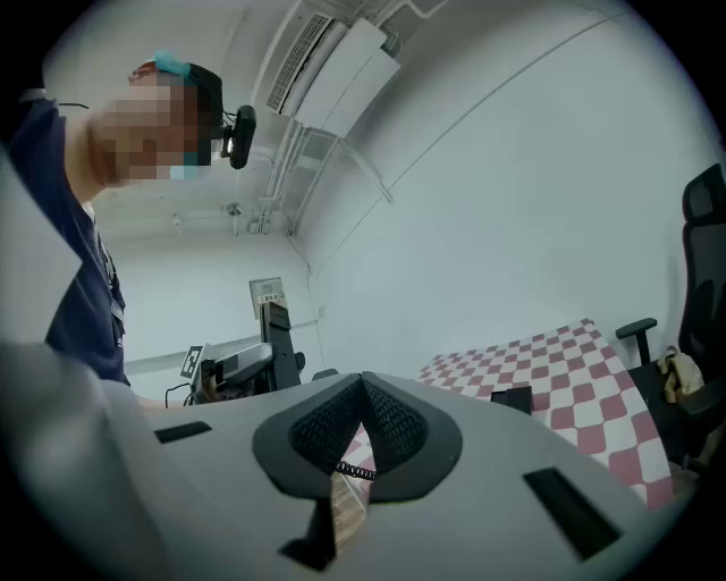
pixel (222, 281) z distance from camera: 1.91 m
distance camera to pixel (246, 306): 2.00 m
pixel (260, 407) z-depth: 0.06 m
camera range to pixel (491, 293): 0.87 m
pixel (252, 156) depth from viewpoint: 1.40 m
front-most of pixel (464, 271), pixel (243, 266): pixel (464, 271)
